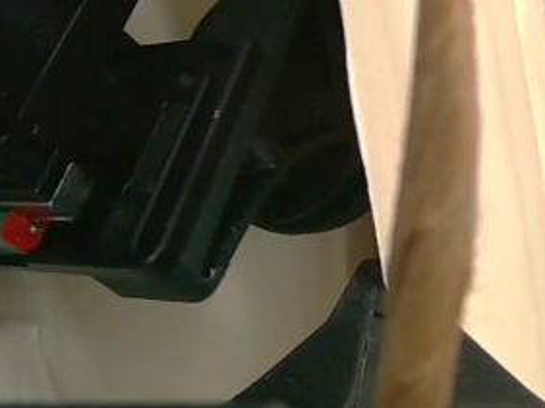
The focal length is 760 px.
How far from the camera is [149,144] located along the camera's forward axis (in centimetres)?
14.4

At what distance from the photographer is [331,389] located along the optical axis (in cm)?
8.5

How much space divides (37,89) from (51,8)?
0.061 ft

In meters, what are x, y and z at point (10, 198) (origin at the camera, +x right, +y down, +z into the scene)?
(-0.045, -0.001, 0.142)

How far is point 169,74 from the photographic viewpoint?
153 mm

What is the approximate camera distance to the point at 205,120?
141 millimetres

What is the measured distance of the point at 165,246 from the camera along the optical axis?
5.21 inches

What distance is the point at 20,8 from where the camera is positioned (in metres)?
0.146

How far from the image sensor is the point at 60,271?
0.144 m

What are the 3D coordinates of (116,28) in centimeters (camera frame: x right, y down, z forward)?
(-3.0, -3.5, 15.6)

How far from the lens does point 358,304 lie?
116 mm

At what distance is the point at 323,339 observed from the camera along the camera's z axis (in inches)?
4.03

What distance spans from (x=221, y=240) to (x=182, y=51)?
0.130 ft

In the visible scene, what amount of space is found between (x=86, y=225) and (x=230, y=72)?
3.8cm

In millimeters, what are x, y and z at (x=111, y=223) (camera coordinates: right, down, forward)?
(-27, 3, 139)
